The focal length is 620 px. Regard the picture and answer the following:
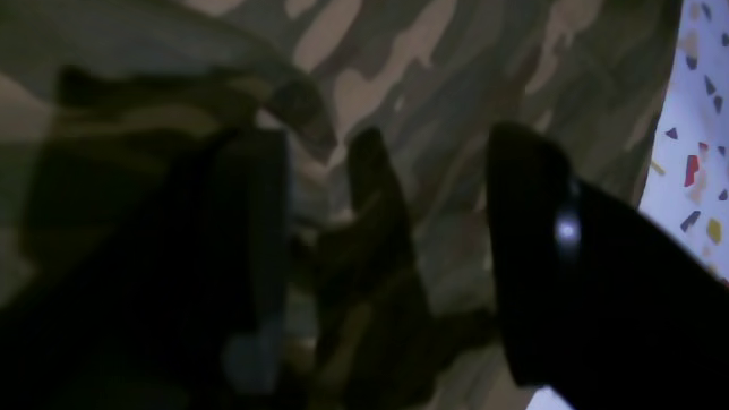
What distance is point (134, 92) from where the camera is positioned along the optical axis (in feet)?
0.53

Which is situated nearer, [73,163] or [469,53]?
[73,163]

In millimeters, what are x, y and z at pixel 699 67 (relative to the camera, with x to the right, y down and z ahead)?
(155, -64, 280)

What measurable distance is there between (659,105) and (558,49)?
6.0 centimetres

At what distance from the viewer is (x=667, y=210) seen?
264mm

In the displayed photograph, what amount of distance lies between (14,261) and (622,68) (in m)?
0.22

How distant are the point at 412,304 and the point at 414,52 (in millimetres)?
82

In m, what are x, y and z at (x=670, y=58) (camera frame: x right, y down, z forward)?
(0.134, -0.064, 0.264)

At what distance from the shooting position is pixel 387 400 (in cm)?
19.4

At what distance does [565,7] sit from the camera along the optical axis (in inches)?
9.28

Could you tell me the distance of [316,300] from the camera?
185mm

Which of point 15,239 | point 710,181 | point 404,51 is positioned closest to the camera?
point 15,239

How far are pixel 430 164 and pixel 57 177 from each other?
0.11 meters

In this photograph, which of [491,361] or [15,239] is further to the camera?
[491,361]

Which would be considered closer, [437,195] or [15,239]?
[15,239]

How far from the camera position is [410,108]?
0.663 ft

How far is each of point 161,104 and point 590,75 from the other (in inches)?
6.47

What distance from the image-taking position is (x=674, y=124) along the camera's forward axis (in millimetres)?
269

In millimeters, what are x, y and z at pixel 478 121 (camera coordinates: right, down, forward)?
(40, -29, 214)

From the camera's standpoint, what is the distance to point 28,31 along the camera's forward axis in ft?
0.49

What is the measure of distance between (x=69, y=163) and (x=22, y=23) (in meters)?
0.04

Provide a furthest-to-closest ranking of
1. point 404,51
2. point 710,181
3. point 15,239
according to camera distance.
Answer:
point 710,181 → point 404,51 → point 15,239

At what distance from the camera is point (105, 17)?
15.7cm
